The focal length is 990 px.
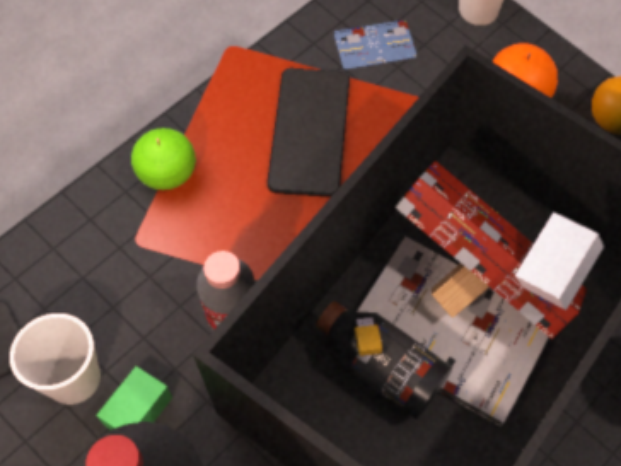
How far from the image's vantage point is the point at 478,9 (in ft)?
3.631

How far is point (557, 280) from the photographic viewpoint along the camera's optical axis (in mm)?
824

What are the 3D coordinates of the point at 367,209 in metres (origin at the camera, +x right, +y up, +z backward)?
(0.054, 0.022, -0.936)

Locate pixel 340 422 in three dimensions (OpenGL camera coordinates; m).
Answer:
(0.029, -0.177, -0.937)

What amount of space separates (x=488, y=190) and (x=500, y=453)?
0.278m

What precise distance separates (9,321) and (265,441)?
278mm

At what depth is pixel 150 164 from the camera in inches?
39.59

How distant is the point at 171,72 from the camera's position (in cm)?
194.4

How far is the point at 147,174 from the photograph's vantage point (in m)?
1.012

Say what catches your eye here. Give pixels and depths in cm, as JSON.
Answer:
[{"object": "book", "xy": [463, 340], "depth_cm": 94.9}, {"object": "cup", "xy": [57, 359], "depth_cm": 96.6}, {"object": "block", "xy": [458, 289], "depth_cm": 91.9}]

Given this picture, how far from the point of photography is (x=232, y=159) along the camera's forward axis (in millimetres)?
1066

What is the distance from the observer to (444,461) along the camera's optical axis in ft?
3.010

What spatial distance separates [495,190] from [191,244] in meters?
0.319

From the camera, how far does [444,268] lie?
982mm
